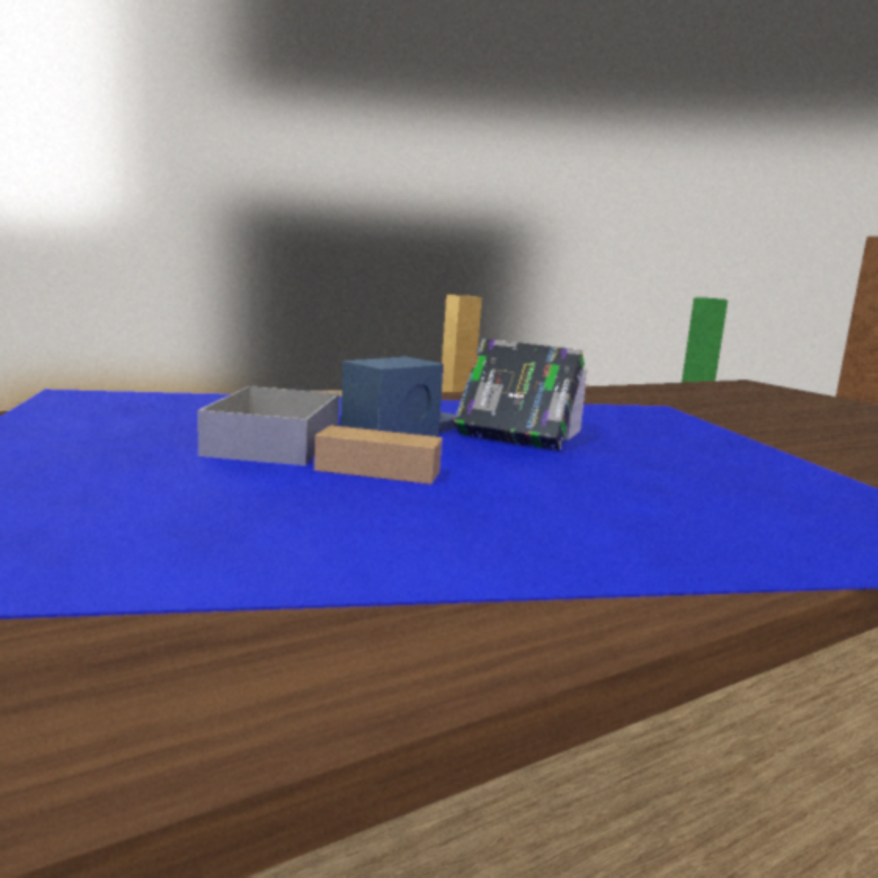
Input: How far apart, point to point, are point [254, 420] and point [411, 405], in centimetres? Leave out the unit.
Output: 13.0
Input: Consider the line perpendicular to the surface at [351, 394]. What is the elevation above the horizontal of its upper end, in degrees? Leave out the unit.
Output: 0
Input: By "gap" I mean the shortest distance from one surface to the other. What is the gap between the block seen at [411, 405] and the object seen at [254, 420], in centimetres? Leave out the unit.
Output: 0.4
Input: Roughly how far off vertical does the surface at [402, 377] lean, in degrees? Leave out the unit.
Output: 1
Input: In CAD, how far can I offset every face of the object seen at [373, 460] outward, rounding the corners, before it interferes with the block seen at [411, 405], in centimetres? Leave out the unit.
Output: 4.6
